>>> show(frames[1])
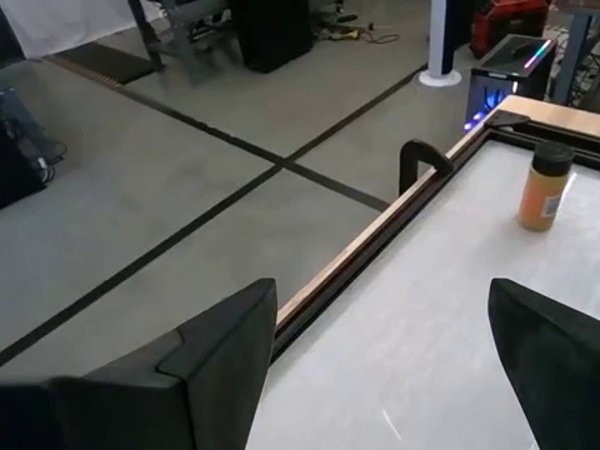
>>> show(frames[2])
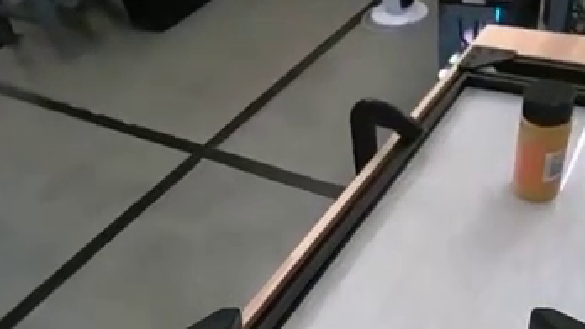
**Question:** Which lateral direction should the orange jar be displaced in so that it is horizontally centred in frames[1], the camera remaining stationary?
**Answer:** left

